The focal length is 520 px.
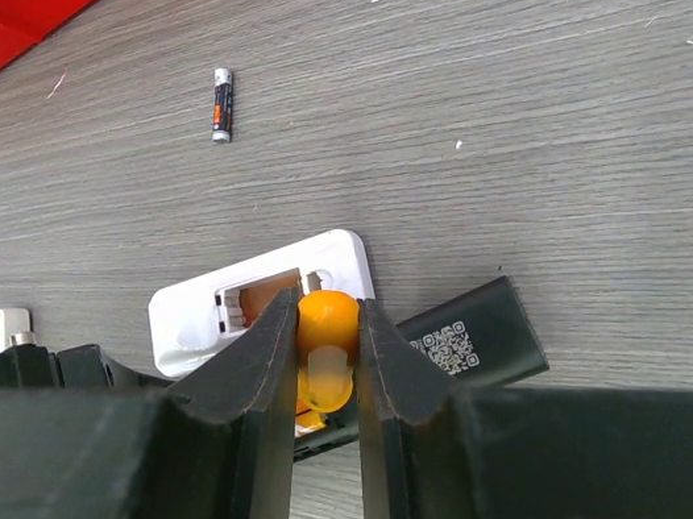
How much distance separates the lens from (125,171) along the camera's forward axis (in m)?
0.33

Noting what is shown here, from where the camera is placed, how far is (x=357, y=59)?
25.8cm

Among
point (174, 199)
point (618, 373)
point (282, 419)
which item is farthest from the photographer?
point (174, 199)

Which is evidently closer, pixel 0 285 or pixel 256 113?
pixel 256 113

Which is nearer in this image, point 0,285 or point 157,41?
point 157,41

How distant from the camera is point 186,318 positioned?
0.873 ft

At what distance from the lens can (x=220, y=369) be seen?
0.295 feet

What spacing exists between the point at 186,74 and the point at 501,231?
0.701 feet

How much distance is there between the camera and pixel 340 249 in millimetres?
232

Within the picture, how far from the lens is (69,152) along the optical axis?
356mm

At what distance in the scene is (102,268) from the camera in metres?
0.33

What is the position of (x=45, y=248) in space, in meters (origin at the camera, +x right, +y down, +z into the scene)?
(-0.212, -0.008, 0.358)

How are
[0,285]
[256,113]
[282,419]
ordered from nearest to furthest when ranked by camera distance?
1. [282,419]
2. [256,113]
3. [0,285]

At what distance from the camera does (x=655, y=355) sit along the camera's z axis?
0.625 ft

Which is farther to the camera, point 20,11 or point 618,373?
point 20,11

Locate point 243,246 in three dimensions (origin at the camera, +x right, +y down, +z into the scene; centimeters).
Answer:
(-5.6, -0.7, 27.9)

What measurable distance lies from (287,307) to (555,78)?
15.8cm

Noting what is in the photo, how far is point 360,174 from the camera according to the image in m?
0.25

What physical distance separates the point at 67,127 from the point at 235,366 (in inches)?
13.45

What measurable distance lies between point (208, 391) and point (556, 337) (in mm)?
164

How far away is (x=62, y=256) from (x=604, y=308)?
330 millimetres

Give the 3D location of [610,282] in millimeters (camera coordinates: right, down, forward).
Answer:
(101, 9, 199)

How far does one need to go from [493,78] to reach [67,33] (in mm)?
317
